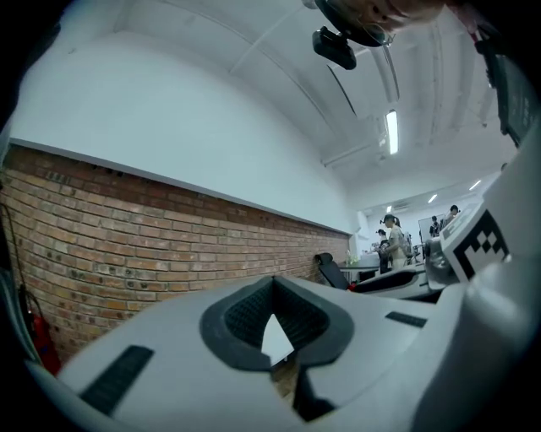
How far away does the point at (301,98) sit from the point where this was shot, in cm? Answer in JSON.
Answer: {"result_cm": 152.2}
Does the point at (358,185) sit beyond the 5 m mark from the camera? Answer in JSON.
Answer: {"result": false}
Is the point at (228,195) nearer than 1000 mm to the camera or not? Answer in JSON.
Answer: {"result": true}
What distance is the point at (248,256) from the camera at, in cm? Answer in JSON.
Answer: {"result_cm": 94.5}
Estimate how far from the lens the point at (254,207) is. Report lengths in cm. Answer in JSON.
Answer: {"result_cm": 101.2}
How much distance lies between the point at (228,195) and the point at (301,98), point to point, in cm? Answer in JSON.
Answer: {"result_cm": 196.4}
